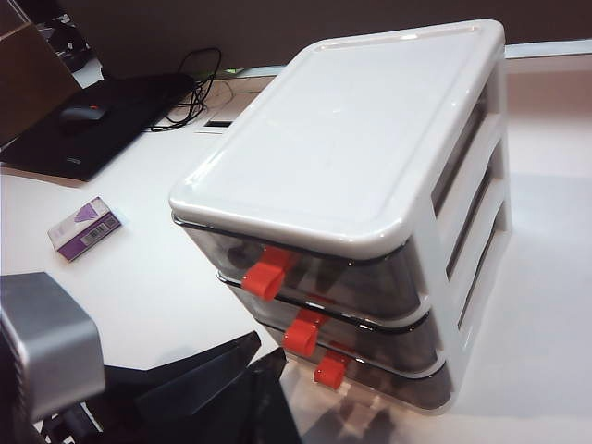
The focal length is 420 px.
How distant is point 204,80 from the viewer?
77.9 centimetres

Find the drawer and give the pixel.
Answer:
[370, 185]

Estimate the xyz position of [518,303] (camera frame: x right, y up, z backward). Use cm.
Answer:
(14.5, -5.6, -28.3)

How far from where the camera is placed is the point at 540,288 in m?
0.286

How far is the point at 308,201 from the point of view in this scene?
0.585 ft

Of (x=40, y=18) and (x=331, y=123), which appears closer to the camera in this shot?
(x=331, y=123)

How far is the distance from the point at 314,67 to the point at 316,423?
231 mm

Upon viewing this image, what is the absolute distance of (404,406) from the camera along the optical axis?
26.3cm

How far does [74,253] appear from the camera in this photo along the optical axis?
0.510 metres

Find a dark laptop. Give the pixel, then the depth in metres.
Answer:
(84,129), 0.768 metres

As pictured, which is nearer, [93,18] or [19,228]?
[19,228]

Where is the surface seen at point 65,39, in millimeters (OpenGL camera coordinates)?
(-752, 578, -1344)

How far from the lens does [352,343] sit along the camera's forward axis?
0.744ft

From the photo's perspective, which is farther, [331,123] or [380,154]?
[331,123]

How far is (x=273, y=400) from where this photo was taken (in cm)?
8.6

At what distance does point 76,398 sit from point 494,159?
24.6cm

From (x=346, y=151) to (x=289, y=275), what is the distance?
0.064 meters

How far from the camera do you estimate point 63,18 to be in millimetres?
1302

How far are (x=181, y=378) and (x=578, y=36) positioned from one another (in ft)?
1.625
